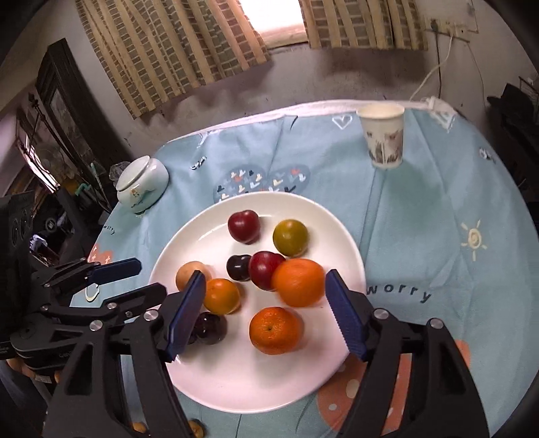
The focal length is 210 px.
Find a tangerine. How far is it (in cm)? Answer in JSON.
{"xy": [298, 280], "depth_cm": 16.1}
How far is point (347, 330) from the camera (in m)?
0.08
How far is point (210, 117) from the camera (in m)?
1.00
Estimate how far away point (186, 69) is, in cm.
68.3
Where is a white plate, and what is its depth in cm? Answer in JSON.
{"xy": [229, 376], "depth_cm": 16.3}
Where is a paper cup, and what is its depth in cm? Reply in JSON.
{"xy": [382, 120], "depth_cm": 20.8}
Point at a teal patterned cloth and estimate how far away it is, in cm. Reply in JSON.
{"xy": [442, 228], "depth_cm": 17.5}
